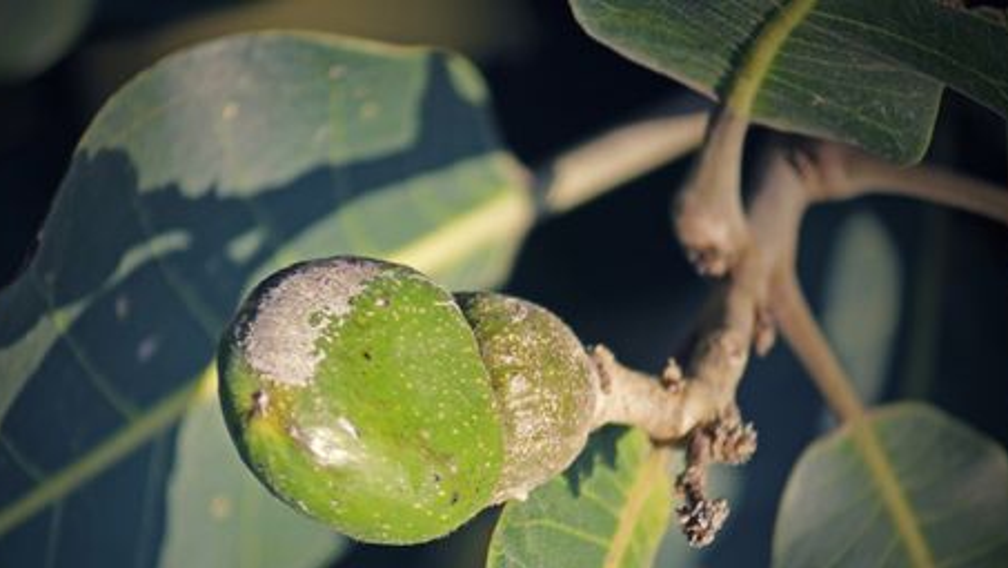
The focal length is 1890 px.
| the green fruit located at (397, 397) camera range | 0.207 meters |
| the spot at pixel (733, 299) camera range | 0.269 meters |
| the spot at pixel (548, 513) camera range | 0.247 meters |
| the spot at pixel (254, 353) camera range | 0.204 meters |
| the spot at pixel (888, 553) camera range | 0.292 meters |
